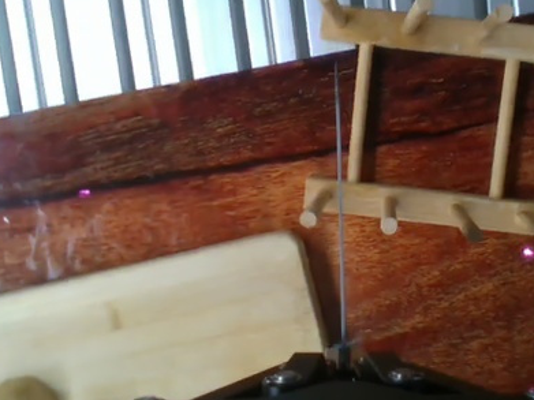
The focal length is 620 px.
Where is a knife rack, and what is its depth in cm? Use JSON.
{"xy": [493, 38], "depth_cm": 39.0}
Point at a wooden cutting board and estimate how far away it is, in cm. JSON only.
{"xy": [165, 326], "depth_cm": 41.3}
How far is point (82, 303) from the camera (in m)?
0.41
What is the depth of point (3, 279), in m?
0.43
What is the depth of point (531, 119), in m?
0.41
